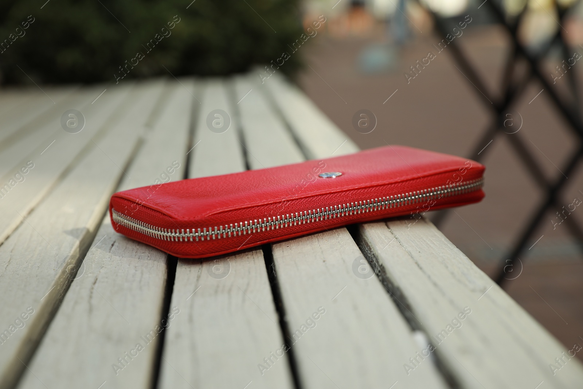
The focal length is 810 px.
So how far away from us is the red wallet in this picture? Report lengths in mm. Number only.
397
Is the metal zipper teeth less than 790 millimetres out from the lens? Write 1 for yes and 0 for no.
1
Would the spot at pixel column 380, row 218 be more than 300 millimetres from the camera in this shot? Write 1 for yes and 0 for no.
1
